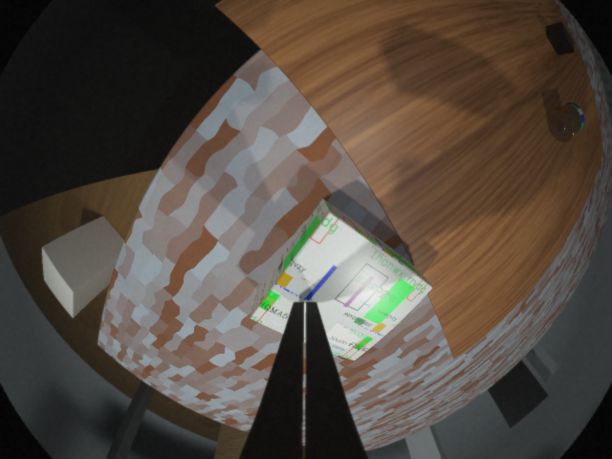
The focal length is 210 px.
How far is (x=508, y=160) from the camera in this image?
4.15 inches

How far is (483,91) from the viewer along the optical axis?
89 mm

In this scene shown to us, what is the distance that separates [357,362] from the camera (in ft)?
0.548

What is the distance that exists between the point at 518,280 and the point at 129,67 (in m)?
0.673

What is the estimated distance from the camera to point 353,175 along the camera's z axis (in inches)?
4.41

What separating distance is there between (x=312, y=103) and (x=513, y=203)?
0.177 metres

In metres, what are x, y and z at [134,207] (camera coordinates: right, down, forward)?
(-0.889, -0.116, 0.847)

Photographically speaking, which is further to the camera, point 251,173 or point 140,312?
point 140,312

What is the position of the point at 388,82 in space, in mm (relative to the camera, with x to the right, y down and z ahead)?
(46, -81, 92)

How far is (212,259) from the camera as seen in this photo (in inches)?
4.98

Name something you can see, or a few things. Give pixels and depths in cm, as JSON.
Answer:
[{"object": "box", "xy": [340, 283], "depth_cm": 10.2}]

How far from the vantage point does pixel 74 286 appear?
0.490 m

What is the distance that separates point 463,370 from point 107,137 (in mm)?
801

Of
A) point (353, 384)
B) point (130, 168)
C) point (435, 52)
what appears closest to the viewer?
point (435, 52)

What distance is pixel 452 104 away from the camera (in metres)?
0.095

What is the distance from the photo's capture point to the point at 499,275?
0.463 ft

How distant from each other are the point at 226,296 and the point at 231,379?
4.61 inches

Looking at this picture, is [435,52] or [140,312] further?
[140,312]
